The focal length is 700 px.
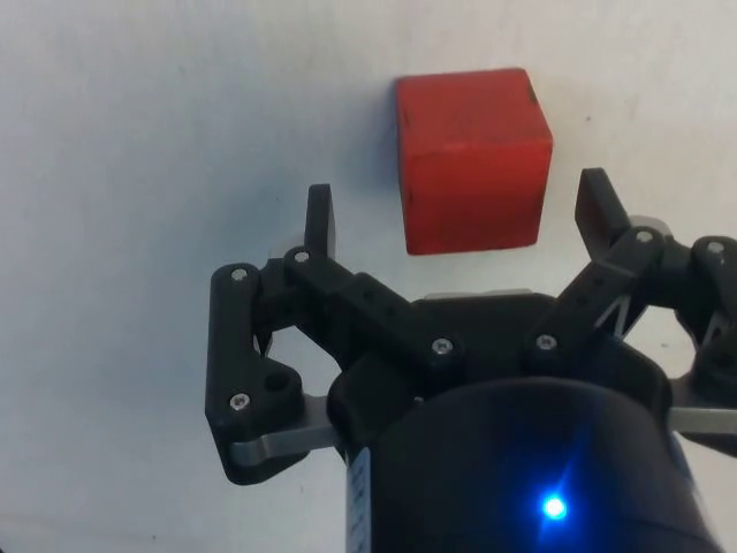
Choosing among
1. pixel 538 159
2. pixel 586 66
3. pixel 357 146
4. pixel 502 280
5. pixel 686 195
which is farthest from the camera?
pixel 502 280

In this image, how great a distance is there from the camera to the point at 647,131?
29.5cm

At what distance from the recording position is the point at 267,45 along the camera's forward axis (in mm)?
262

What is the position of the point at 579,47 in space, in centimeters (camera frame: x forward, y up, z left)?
(26.7, 9.1, -7.9)

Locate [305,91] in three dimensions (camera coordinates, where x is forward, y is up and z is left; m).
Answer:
(0.275, 0.077, 0.026)

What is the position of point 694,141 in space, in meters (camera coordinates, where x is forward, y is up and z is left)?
(0.300, 0.063, -0.137)

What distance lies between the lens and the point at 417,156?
0.238m

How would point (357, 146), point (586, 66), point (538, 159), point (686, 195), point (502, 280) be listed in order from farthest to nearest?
point (502, 280), point (686, 195), point (357, 146), point (586, 66), point (538, 159)

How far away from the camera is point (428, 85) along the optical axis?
0.875 ft

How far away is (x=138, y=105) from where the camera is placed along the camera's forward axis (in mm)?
277

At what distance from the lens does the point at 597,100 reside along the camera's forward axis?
0.284 meters

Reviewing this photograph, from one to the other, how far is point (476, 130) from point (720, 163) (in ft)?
0.433

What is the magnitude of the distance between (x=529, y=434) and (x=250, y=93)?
0.668 ft

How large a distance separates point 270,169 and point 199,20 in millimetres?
68

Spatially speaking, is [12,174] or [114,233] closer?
[12,174]

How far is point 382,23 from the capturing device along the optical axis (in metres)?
0.257

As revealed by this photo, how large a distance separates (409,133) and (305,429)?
13.2 centimetres

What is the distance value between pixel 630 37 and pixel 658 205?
0.088m

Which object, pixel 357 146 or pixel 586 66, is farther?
pixel 357 146

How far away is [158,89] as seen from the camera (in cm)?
27.2

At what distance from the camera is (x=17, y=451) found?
1.460 ft

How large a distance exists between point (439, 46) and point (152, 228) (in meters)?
0.152
